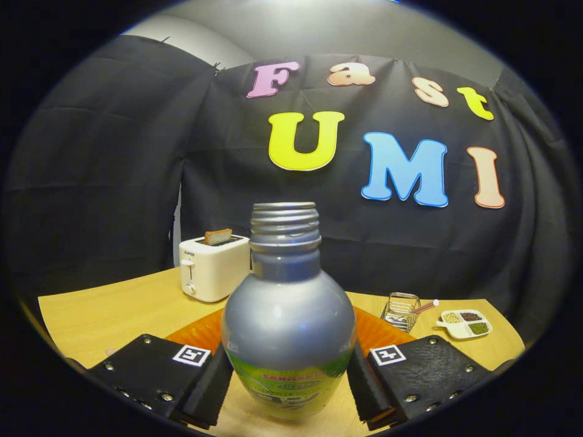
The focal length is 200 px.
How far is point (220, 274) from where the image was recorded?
45.6 cm

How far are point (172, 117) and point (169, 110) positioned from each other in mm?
58

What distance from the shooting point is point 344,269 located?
2.131 ft

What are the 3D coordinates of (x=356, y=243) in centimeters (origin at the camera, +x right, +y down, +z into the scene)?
(21.9, 9.3, 63.8)

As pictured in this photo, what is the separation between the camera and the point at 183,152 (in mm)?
914

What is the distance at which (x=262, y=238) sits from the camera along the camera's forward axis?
0.078 meters

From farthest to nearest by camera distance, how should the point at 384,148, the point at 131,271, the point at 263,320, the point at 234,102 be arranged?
the point at 234,102
the point at 131,271
the point at 384,148
the point at 263,320

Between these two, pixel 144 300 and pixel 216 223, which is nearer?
pixel 144 300

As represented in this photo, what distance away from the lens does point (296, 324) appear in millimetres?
66

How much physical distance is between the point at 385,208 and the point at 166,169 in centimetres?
100.4

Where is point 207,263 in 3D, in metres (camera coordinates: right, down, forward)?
(-0.196, 0.118, 0.423)

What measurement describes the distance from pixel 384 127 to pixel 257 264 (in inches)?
29.72

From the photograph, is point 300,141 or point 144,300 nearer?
point 144,300

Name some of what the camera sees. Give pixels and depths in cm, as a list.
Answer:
- bottle (288, 315): 6.8 cm

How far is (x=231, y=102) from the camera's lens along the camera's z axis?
86.6 cm

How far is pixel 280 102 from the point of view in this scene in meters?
0.762

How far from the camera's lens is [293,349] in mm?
61

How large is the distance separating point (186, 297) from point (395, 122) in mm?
951
